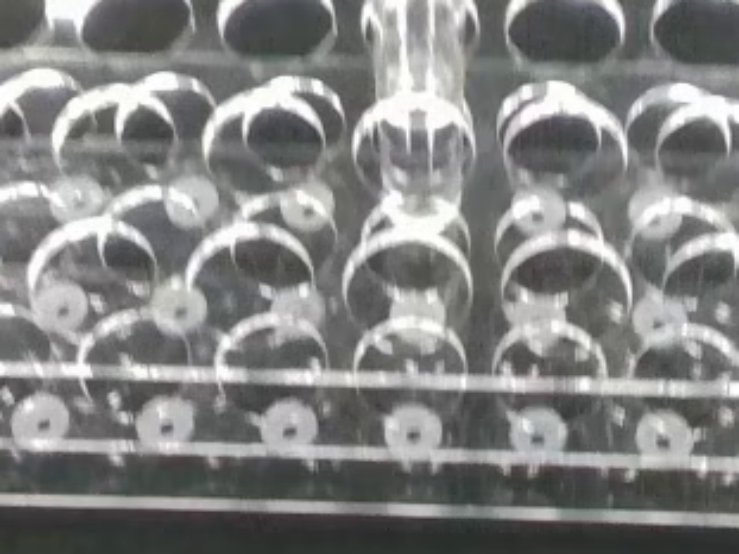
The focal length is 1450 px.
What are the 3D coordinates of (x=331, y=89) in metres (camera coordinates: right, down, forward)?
(-0.007, -0.033, 0.251)

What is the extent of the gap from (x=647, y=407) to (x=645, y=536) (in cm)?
2.4

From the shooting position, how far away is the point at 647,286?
0.258 m

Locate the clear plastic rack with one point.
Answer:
(393, 436)

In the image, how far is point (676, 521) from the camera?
272 millimetres

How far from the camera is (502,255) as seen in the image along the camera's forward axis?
0.256 metres

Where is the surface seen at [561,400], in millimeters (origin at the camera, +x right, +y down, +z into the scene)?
(37, 24, 278)

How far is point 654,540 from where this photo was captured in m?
0.272

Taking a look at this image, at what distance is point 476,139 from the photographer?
0.828ft

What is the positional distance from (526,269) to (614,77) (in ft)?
0.129

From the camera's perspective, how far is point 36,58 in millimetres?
244

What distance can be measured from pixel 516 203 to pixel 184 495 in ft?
0.280

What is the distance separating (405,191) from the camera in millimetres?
254

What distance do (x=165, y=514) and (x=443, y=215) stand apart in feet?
0.262

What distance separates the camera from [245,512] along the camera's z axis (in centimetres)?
27.6
